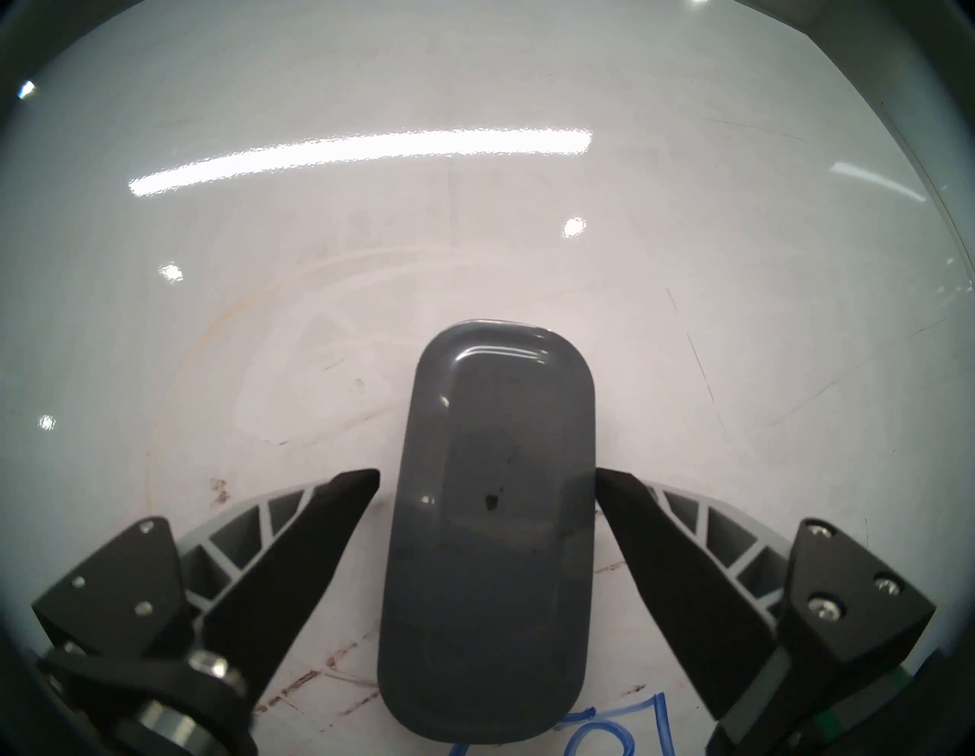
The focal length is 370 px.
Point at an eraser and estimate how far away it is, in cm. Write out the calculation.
Position in the image: (492, 527)
Opposite edges: (390, 525), (594, 543)
Size in the image = sqrt((594 - 390)^2 + (543 - 525)^2) = 205 px
Actual size ≈ 5.5 cm
Depth = focal length * actual size / size in the image = 370 * 5.5 / 205 = 9.9 cm
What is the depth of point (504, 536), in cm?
9.5
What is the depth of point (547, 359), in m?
0.110
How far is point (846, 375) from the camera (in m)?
0.170
